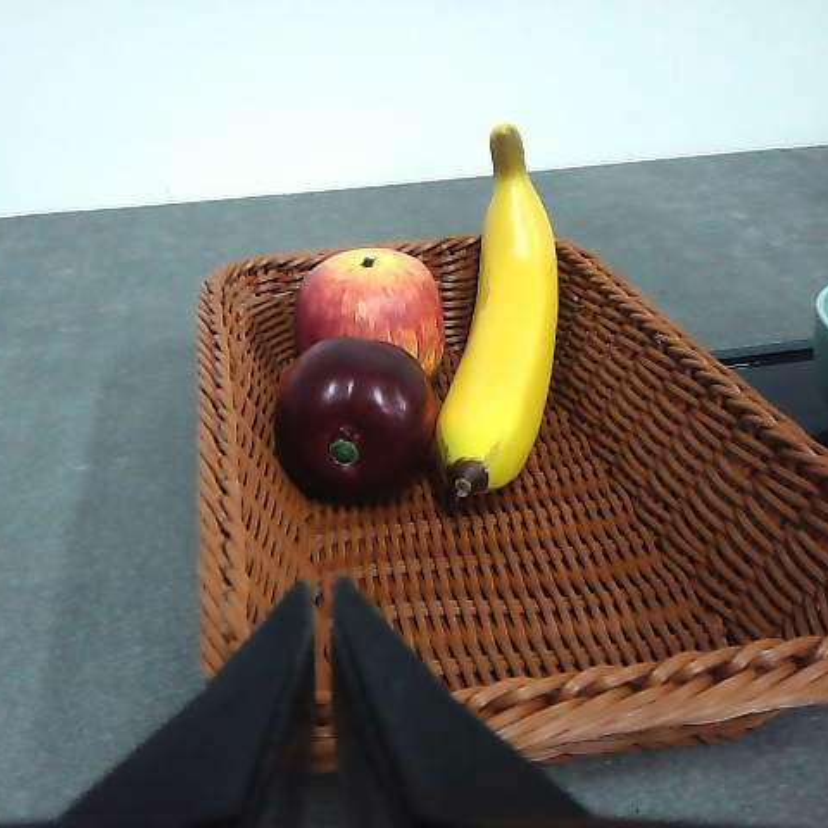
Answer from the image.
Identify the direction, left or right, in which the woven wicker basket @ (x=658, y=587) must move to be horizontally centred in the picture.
Left.

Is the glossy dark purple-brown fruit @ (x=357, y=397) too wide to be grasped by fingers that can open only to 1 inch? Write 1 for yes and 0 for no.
1

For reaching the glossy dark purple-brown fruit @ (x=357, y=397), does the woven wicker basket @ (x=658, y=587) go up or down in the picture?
Up.

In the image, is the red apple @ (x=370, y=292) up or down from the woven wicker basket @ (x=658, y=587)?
Up.

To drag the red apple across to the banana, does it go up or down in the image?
Down.

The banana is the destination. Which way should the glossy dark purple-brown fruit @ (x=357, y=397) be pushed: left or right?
Right.

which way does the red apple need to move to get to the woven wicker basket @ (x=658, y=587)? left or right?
Right.

